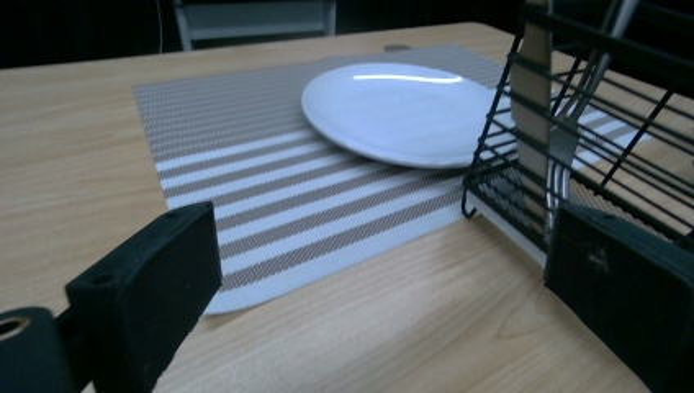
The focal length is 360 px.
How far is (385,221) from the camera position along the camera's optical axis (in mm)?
237

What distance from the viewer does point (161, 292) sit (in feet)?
0.22

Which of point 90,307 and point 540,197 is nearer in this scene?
point 90,307

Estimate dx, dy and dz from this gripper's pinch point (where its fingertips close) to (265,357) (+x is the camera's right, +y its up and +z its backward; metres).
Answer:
(-0.047, -0.067, -0.051)

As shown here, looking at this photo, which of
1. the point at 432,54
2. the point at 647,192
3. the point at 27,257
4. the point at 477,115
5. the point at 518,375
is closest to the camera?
the point at 518,375

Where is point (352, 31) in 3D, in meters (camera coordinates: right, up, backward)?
(0.032, 1.036, -2.222)

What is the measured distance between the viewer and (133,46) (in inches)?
66.44

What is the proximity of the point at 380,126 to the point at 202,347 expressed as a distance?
0.23m

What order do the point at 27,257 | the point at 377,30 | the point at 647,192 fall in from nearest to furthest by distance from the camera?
the point at 27,257 → the point at 647,192 → the point at 377,30

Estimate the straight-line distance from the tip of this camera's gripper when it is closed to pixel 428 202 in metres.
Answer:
0.15

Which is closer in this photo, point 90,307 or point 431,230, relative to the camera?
point 90,307

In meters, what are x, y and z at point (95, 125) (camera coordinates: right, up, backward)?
(-0.214, 0.061, -0.299)

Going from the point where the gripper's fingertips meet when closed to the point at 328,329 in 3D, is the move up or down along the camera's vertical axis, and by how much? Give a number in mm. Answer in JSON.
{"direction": "down", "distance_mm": 59}

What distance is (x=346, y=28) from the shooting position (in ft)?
7.16

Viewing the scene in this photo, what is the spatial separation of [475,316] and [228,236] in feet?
0.49

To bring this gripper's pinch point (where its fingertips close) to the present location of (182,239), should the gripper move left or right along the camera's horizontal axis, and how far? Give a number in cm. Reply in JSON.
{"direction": "left", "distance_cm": 4.4}

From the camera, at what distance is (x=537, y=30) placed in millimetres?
158

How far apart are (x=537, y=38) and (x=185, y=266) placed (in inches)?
6.73

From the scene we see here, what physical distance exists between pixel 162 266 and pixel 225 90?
335mm

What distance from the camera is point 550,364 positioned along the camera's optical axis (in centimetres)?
17.0

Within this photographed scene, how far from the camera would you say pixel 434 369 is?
166mm

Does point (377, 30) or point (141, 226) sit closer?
point (141, 226)

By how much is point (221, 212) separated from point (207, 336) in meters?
0.09

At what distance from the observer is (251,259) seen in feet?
0.67

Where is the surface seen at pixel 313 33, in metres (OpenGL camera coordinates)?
(-0.189, 0.902, -1.956)

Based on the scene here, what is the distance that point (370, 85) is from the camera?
38.5cm

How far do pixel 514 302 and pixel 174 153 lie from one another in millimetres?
259
